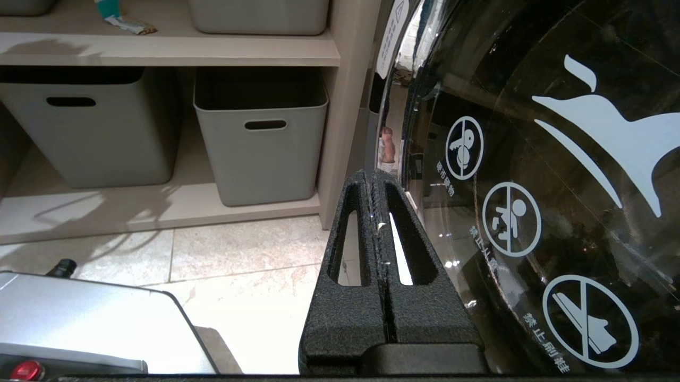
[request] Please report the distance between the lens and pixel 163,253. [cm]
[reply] Pixel 163,253 sits about 81.0 centimetres away.
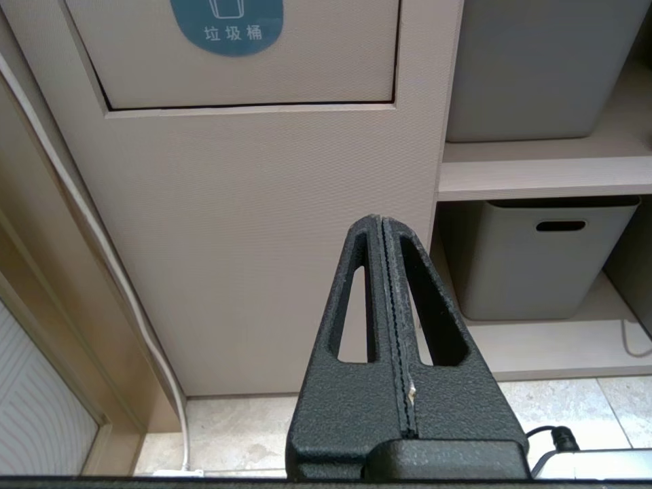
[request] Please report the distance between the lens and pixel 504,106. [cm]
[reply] Pixel 504,106 sits about 60.5 centimetres away.
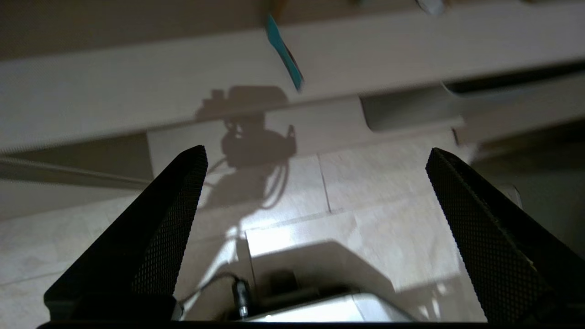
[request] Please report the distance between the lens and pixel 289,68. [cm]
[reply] Pixel 289,68 sits about 28.0 centimetres away.
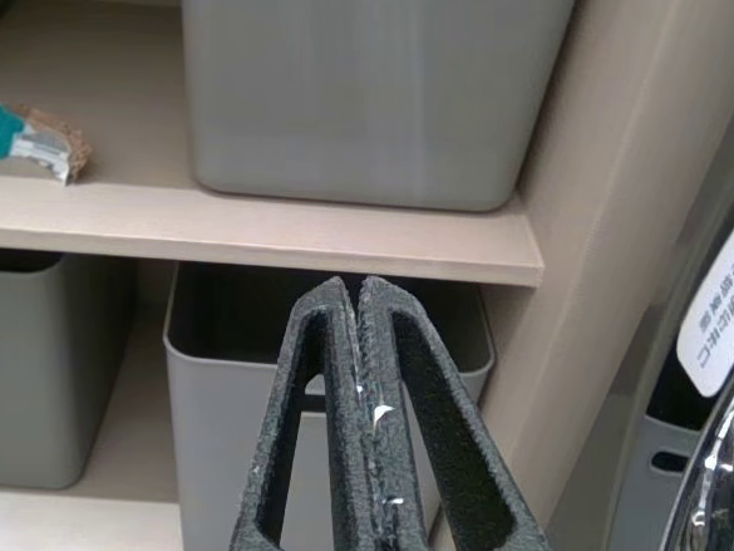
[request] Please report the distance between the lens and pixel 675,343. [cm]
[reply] Pixel 675,343 sits about 39.4 centimetres away.
